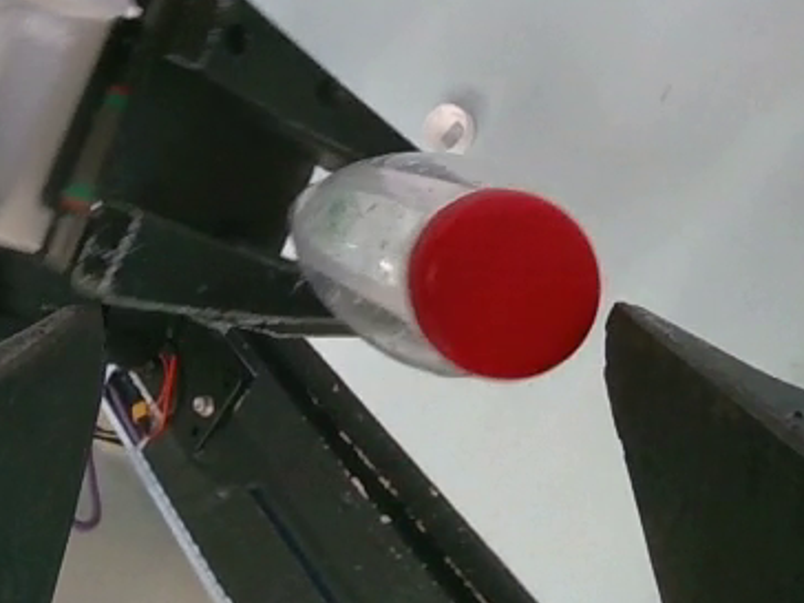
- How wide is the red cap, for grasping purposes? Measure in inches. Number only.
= 1.3
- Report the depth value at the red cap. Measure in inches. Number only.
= 5.8
